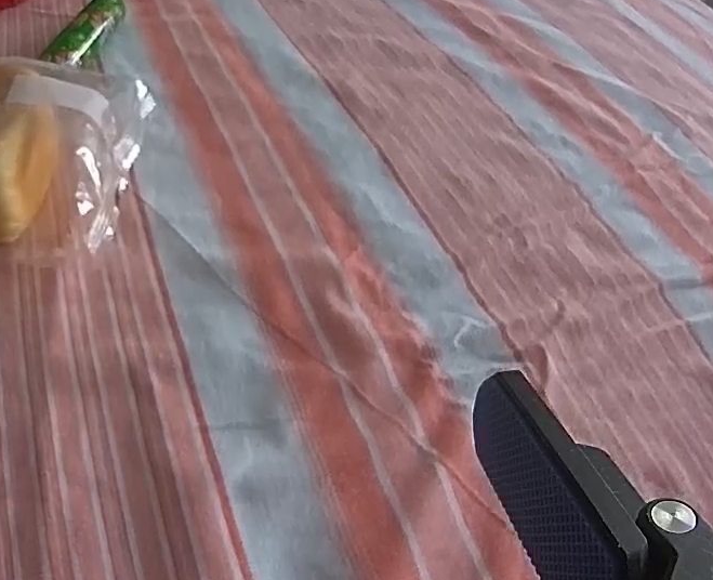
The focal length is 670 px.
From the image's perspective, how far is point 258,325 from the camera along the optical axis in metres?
0.228

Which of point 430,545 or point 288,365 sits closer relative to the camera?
point 430,545

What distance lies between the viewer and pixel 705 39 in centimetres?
46.0

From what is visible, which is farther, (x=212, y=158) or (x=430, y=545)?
(x=212, y=158)

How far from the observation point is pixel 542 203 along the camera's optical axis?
0.291 m

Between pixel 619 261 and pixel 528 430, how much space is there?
0.647 feet

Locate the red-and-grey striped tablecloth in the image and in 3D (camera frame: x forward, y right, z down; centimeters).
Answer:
[339, 146], at (30.0, -0.7, -6.5)

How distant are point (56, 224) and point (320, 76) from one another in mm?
167

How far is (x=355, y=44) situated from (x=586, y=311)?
0.686ft

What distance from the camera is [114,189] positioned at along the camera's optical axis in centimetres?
24.1

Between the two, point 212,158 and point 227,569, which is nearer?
point 227,569

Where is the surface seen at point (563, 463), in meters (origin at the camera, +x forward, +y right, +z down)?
(0.091, 0.030, 0.025)

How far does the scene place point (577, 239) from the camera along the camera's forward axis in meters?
0.279

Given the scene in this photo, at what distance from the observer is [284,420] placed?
0.204 metres

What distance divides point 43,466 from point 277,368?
0.264 ft

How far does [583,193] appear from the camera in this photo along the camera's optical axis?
11.81 inches

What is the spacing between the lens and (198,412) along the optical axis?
0.201 m

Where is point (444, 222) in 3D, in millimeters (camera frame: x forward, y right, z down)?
(275, 37, -27)
